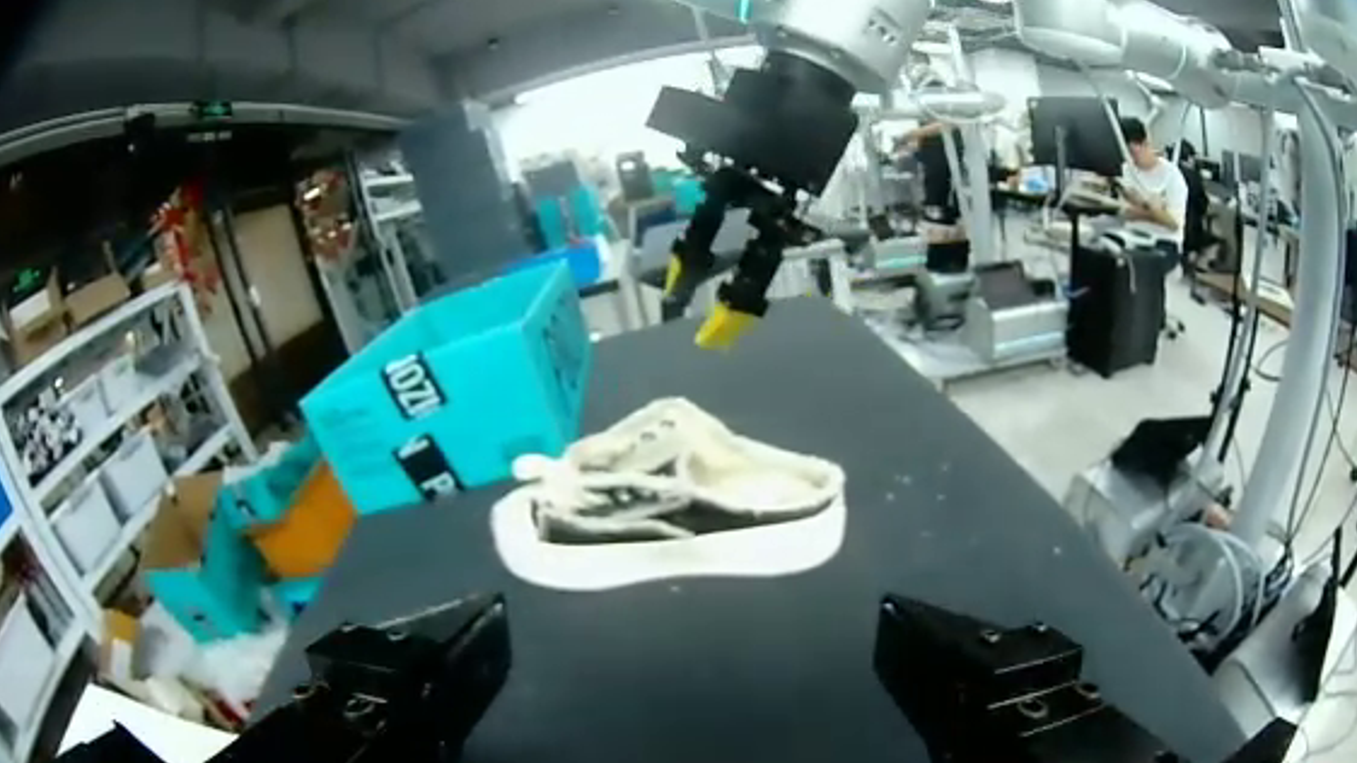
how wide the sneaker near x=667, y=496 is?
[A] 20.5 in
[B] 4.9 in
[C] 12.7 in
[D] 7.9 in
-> B
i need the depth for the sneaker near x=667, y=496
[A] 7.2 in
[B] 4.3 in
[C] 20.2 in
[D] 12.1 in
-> D
